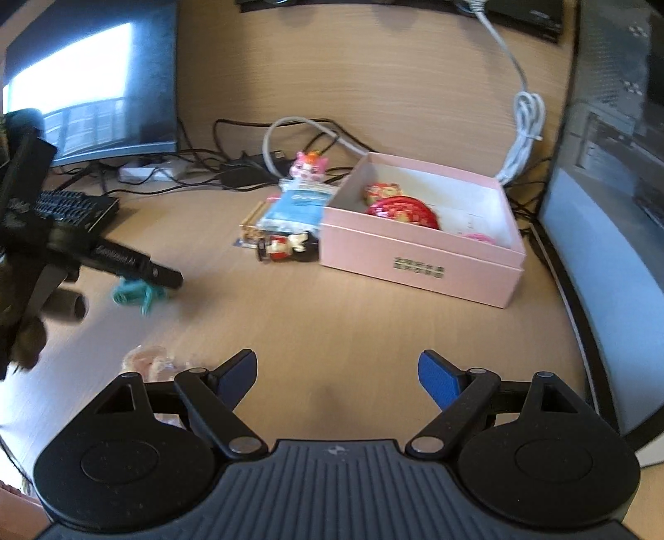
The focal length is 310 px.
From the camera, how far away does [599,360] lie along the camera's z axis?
0.19 meters

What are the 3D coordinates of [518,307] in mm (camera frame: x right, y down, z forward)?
(194, 28, 293)

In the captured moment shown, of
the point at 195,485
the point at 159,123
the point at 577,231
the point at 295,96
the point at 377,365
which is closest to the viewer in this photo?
the point at 195,485

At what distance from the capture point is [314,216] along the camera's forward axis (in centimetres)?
34.0

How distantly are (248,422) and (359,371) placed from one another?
0.09m

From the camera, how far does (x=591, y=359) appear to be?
20.2 cm

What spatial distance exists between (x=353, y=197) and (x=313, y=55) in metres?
0.25

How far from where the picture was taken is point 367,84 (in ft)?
1.32

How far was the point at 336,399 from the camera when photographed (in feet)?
0.72

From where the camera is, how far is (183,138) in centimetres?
51.8

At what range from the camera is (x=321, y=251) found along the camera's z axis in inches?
12.62

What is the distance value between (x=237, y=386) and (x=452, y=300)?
9.75 inches

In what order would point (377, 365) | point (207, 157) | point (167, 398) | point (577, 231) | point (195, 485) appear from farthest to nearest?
point (207, 157) → point (577, 231) → point (377, 365) → point (167, 398) → point (195, 485)

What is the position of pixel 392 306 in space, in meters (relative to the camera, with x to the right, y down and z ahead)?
(0.052, 0.024, 0.291)

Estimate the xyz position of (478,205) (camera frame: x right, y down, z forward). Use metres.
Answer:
(0.204, -0.110, 0.411)

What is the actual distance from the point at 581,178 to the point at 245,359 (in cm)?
42.1

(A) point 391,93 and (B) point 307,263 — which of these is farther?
(A) point 391,93

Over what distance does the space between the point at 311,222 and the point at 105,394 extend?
0.29 metres

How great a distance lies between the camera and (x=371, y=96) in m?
0.41

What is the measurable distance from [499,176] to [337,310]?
1.121ft

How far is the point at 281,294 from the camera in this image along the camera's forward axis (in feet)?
0.98

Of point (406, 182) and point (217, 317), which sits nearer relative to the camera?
point (217, 317)
